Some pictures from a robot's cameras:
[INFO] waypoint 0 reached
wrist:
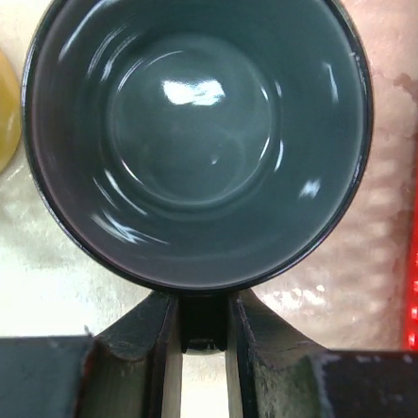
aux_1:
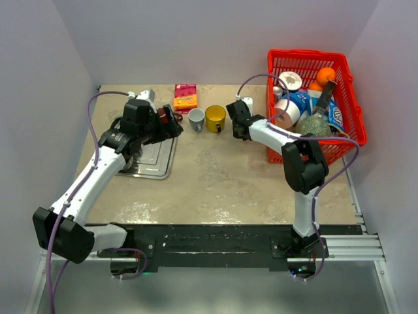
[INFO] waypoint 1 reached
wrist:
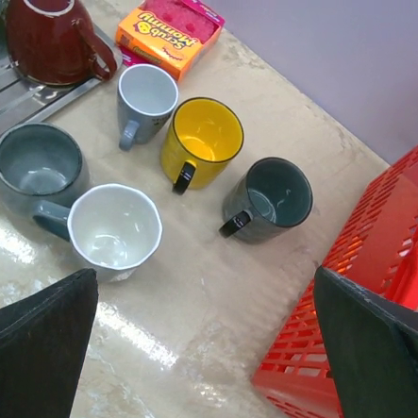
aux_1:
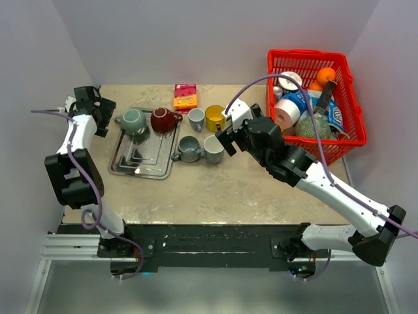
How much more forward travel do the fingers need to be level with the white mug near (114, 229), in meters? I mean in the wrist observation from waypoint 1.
0.179
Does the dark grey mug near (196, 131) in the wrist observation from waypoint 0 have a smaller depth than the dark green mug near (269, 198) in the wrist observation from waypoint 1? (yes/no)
Yes.
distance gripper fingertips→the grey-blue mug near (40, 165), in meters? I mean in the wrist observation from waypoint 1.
0.351
